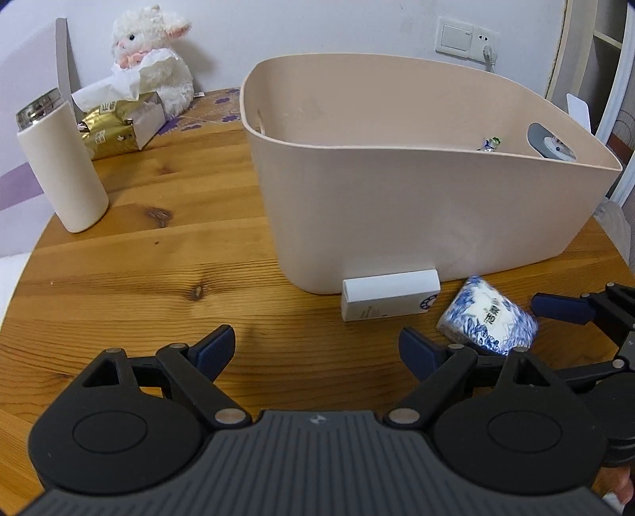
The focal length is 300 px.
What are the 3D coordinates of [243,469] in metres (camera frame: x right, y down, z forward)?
(-0.014, 0.039, 0.043)

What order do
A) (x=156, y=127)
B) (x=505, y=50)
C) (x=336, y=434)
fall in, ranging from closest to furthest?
(x=336, y=434) < (x=156, y=127) < (x=505, y=50)

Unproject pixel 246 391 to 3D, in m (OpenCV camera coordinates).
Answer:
(-0.041, 0.077, 0.157)

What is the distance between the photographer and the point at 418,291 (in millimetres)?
165

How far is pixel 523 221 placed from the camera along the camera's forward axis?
5.77 inches

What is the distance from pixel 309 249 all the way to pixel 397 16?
577 millimetres

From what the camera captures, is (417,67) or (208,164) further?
(208,164)

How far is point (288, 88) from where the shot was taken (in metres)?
0.247

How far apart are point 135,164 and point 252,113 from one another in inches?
10.50

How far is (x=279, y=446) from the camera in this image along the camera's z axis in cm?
5.0

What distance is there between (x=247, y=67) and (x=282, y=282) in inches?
19.71

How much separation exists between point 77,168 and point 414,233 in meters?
0.303

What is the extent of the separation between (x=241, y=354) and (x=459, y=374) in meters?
0.133

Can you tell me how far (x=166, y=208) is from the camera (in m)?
0.264

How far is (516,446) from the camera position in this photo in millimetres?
41

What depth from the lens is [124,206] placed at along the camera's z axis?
0.271 m

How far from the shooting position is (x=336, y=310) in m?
0.193

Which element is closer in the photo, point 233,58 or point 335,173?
point 335,173

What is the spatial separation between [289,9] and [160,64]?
0.854 feet

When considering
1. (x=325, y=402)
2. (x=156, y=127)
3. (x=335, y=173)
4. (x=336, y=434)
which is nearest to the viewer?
(x=336, y=434)

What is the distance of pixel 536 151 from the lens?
243 mm

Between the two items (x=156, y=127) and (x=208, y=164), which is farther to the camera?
(x=156, y=127)

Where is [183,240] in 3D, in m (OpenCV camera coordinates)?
(-0.114, -0.016, 0.235)
